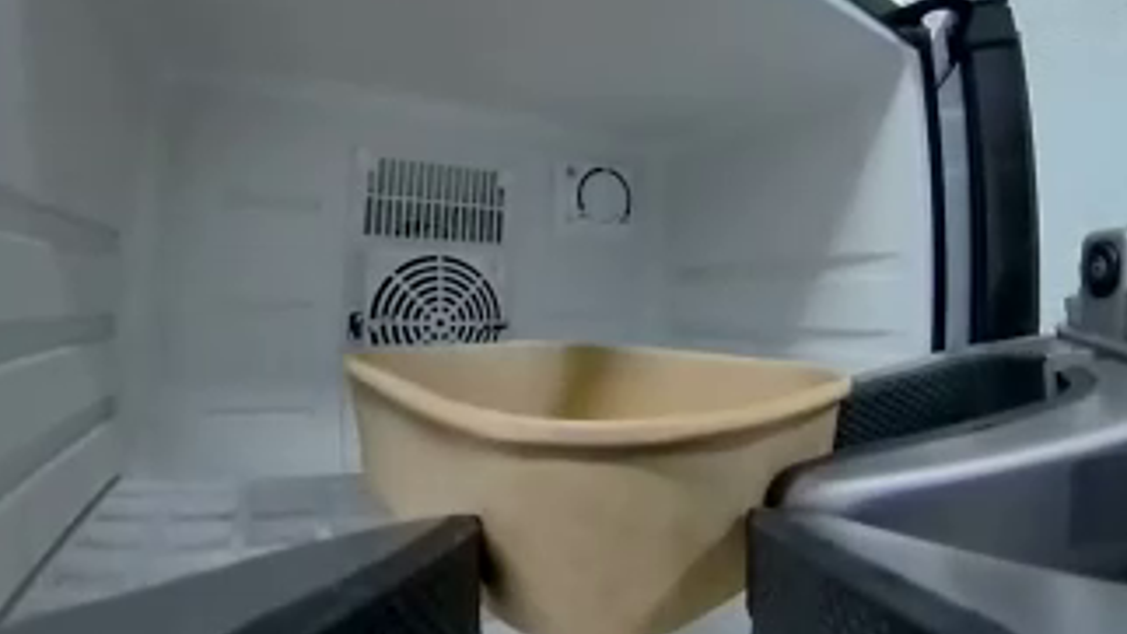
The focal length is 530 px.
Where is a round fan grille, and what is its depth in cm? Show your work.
Pixel: (435, 299)
Endpoints: (372, 301), (498, 301)
Size in pixels = 498 − 372 = 126 px
Actual size ≈ 7.7 cm
Depth = focal length × actual size / size in pixels = 530 × 7.7 / 126 = 32.4 cm
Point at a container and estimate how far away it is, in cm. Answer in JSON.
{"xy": [614, 471], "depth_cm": 8.2}
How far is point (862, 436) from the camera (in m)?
0.164
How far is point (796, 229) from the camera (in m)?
0.306
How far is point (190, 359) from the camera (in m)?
0.241
